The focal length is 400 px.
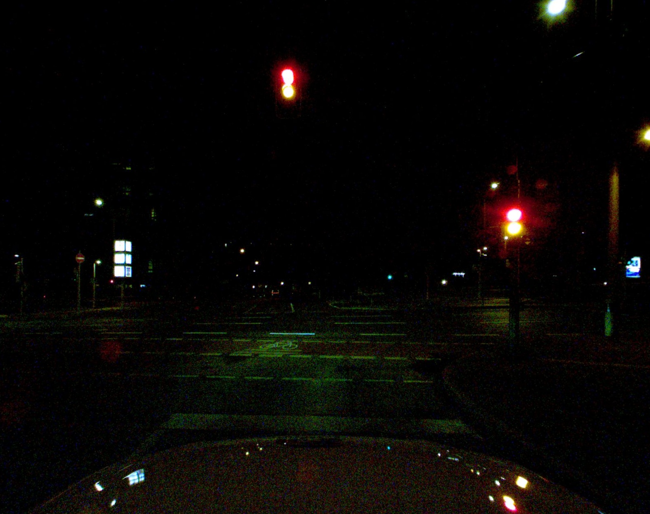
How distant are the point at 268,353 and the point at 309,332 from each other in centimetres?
432

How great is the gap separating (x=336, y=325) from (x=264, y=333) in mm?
3546

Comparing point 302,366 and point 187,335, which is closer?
point 302,366

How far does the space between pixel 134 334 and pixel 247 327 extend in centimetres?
398

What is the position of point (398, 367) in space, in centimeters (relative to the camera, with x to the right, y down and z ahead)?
(142, 211, 773)

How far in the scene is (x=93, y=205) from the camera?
58.7 m

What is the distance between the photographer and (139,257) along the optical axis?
58353 millimetres

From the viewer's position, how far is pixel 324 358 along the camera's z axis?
8621 millimetres

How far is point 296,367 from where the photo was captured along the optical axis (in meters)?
7.57

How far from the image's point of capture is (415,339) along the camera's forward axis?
39.6ft

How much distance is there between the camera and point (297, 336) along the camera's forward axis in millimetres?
12439

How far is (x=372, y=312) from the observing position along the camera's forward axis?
21.4m

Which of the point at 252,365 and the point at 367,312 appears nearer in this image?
the point at 252,365

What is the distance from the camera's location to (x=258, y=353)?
9.16m

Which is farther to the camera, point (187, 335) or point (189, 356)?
point (187, 335)

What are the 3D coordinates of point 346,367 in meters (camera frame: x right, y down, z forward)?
(0.41, 2.12, 7.70)

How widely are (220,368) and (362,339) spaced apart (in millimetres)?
5379

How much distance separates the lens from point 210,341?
1112 centimetres

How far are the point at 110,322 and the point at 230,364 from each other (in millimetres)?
14290

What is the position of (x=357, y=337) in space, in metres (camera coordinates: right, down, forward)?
(0.99, 2.49, 12.58)

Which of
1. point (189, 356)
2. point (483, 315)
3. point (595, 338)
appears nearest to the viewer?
point (189, 356)

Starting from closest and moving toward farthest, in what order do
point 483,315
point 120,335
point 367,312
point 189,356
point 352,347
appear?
point 189,356
point 352,347
point 120,335
point 483,315
point 367,312

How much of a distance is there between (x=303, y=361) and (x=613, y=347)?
23.2 feet
